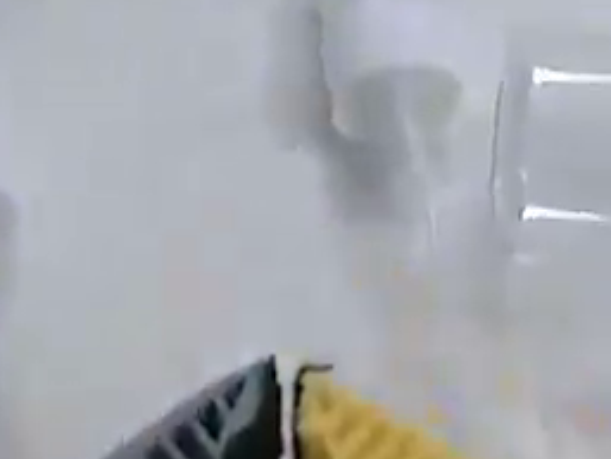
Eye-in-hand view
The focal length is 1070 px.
[request] Where along the depth axis is the point at column 445, row 146, counting from the camera? (in inches)
[reply] It's 7.3 inches away.
[request] How far does the camera sit from the point at column 509, row 277? (in inches)
[reply] It's about 6.9 inches away.
[request] Check whether the distance from the camera to the point at column 345, row 70 exceeds 4.7 inches.
[reply] Yep
[request] Tell me the distance from the viewpoint to the point at column 291, row 205. (in inches)
[reply] Approximately 7.1 inches.
